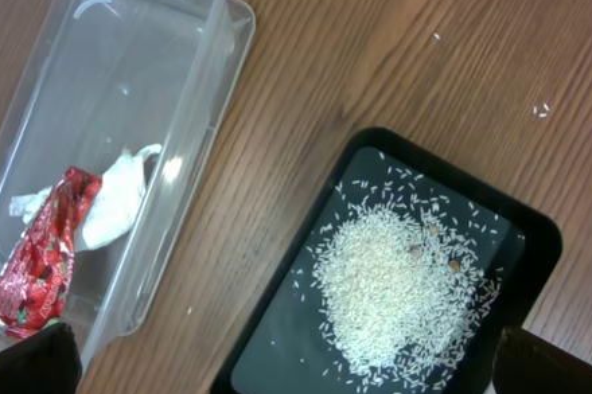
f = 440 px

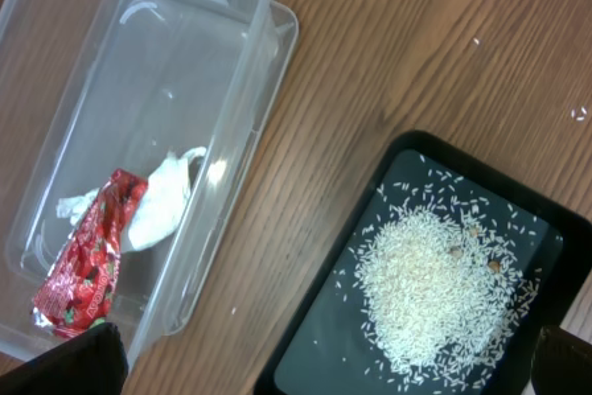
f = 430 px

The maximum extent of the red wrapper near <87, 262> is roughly 133 mm.
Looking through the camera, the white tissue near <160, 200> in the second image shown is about 363 mm away.
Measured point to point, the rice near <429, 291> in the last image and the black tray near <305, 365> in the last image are 129 mm apart.
